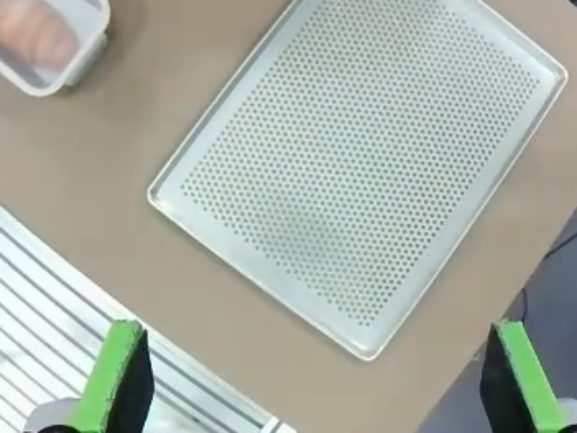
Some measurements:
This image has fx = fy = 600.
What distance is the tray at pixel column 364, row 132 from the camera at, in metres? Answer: About 0.64 metres
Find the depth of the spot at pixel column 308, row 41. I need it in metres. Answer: About 0.64 metres
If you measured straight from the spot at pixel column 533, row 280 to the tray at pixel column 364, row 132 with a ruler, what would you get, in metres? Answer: About 1.09 metres
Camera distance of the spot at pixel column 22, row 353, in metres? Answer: About 0.79 metres
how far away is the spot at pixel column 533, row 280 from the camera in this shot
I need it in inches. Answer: About 60 inches
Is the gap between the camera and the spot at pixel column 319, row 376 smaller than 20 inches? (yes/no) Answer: No
